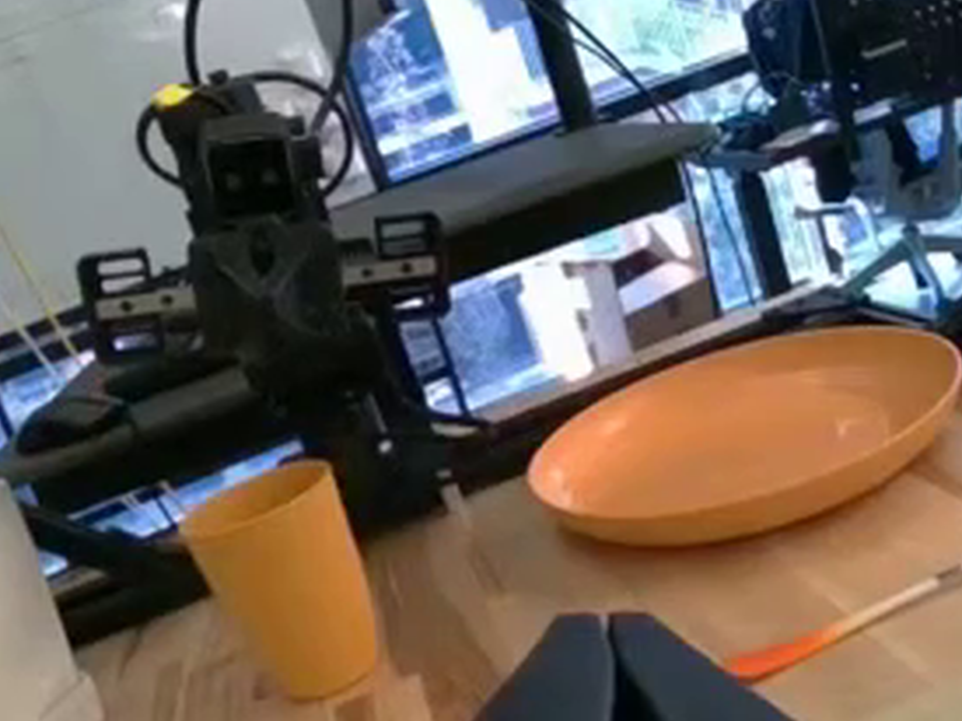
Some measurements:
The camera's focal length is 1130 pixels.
Q1. If I'm looking through this camera, how far away is the cup seen at (x=264, y=533)? Roughly is fine.
A1. The cup seen at (x=264, y=533) lies at roughly 526mm from the camera.

Q2. Camera-to-plate seen at (x=778, y=425) range? Roughly is fine.
A2. The distance between the lens and the plate seen at (x=778, y=425) is 692mm.

Q3. Before I do anything, I need to know how wide the cup seen at (x=264, y=533) is. Roughly is fine.
A3. To grasp the cup seen at (x=264, y=533), the gripper must open about 67mm.

